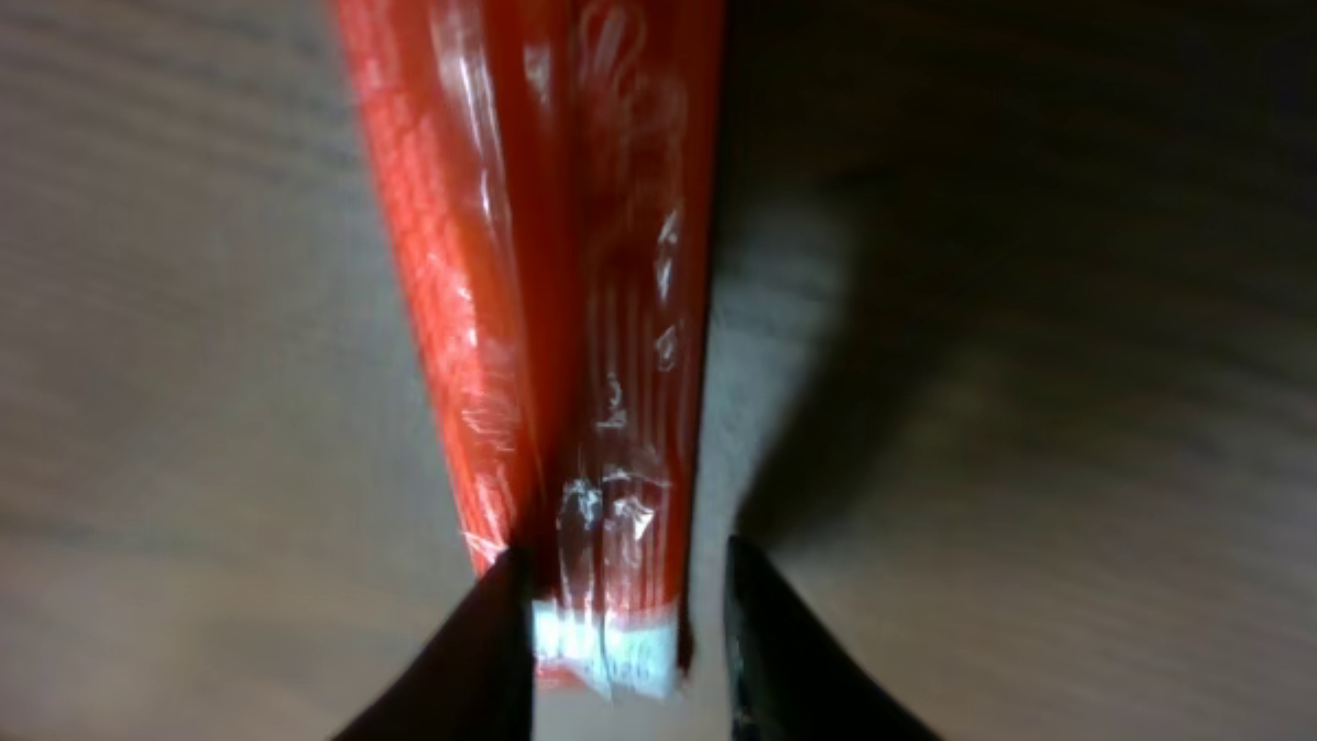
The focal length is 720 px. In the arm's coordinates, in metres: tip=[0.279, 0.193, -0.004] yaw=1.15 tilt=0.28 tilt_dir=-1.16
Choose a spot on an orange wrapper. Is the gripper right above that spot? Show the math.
Orange wrapper: at (535, 51)
Going straight down, the gripper lands at: (611, 604)
Gap right in the image ≈ -0.006 m
Gap up in the image ≈ 0.068 m
Image right, in the arm's axes = (cos(yaw), sin(yaw)) = (cos(1.15), sin(1.15)) = (0.408, 0.913)
Image up, in the arm's axes = (-sin(yaw), cos(yaw)) = (-0.913, 0.408)
Move = gap right × image right + gap up × image up = -0.006 × (0.408, 0.913) + 0.068 × (-0.913, 0.408) = (-0.065, 0.022) m
Goal = tip + move = (0.279, 0.193) + (-0.065, 0.022) = (0.214, 0.215) m
Distance to move = √((-0.065)² + 0.022²) = 0.069 m
Lined up (within 0.02 m)? 0.069 ≥ 0.02, so no
